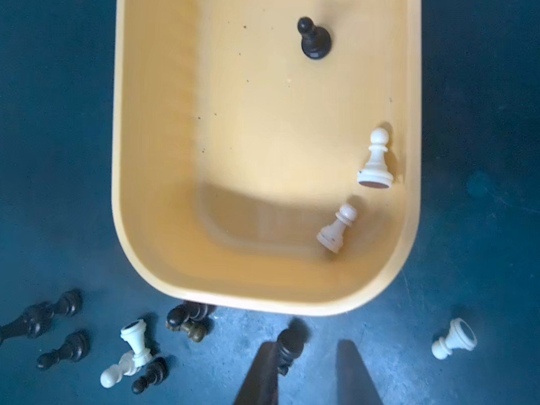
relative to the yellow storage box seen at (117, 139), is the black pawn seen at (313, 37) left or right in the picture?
Right.
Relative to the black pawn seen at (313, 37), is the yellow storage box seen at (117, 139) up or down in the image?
Down.
